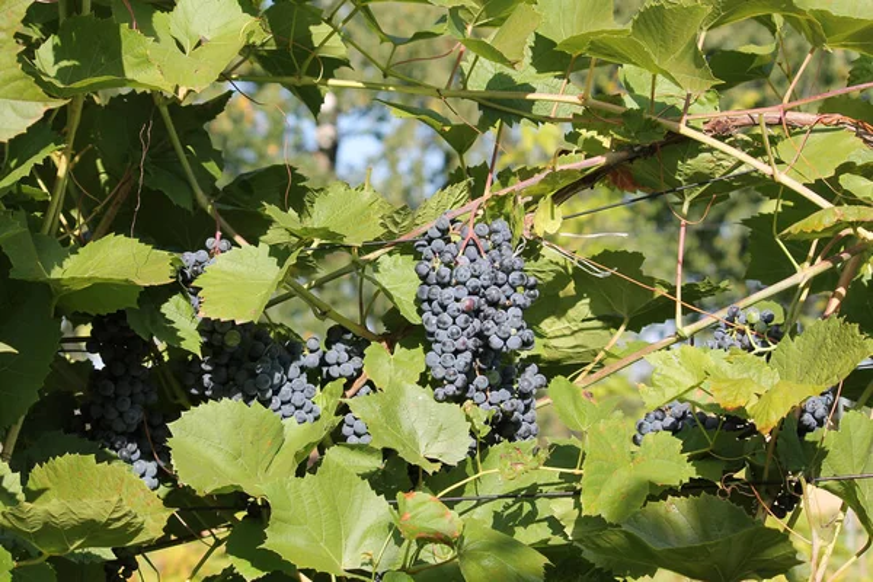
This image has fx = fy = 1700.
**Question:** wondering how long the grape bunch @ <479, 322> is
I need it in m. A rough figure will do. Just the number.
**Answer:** 0.2

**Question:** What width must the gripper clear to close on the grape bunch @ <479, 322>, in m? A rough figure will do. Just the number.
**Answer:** 0.1

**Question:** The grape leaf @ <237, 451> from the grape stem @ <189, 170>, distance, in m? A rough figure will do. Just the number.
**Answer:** 0.3

